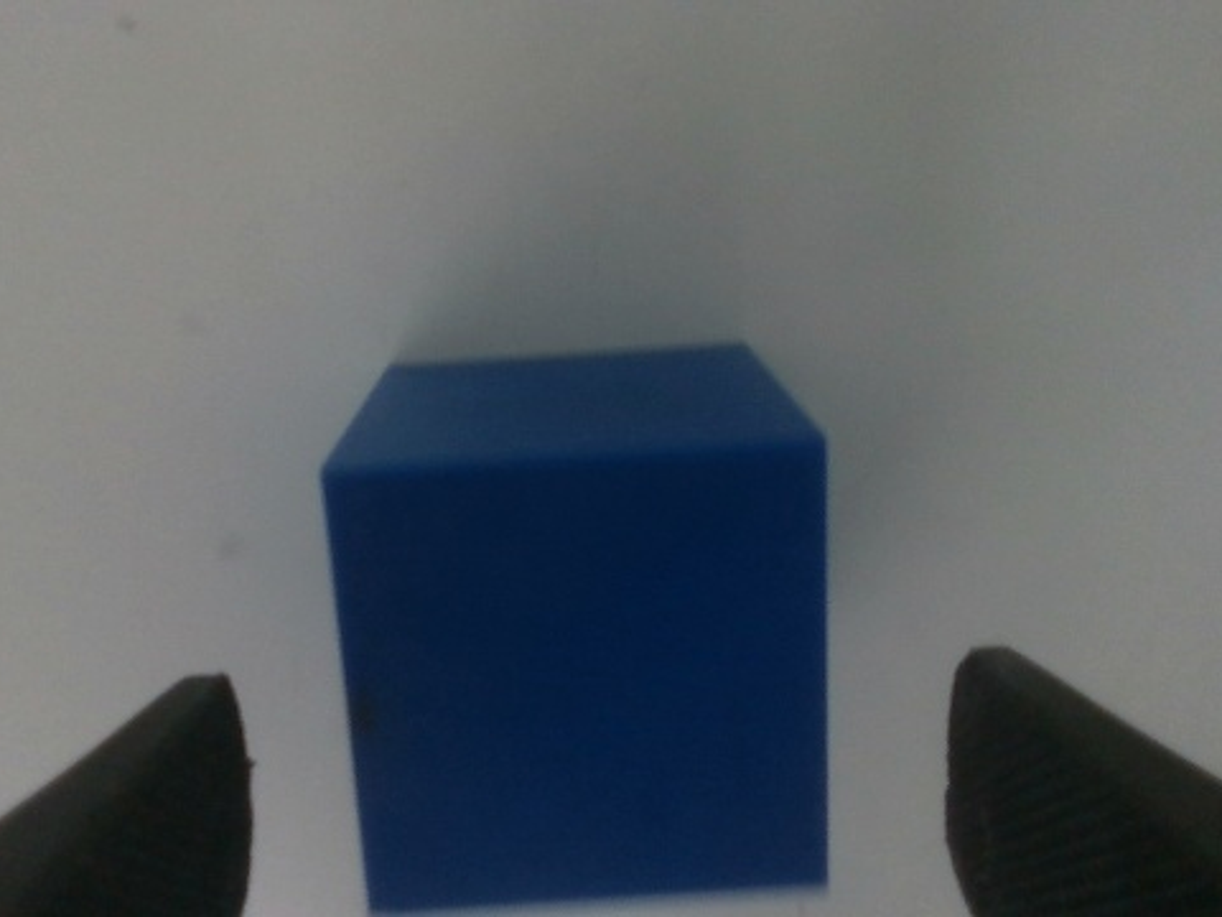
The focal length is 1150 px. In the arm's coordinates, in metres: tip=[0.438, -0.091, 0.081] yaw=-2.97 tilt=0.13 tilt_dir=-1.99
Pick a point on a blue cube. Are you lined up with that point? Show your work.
Blue cube: at (584, 620)
Spot straight below the gripper: (598, 715)
Offset right in the picture ≈ -0.001 m
Offset up in the picture ≈ 0.011 m
Picture right, in the arm's axes = (cos(yaw), sin(yaw)) = (cos(-2.97), sin(-2.97)) = (-0.985, -0.171)
Picture up, in the arm's axes = (-sin(yaw), cos(yaw)) = (0.171, -0.985)
Move = offset right × picture right + offset up × picture up = -0.001 × (-0.985, -0.171) + 0.011 × (0.171, -0.985) = (0.003, -0.011) m
New position = tip + move = (0.438, -0.091) + (0.003, -0.011) = (0.441, -0.102) m
Length of the move = √(0.003² + (-0.011)²) = 0.011 m
Lined up (within 0.02 m)? 0.011 < 0.02, so yes
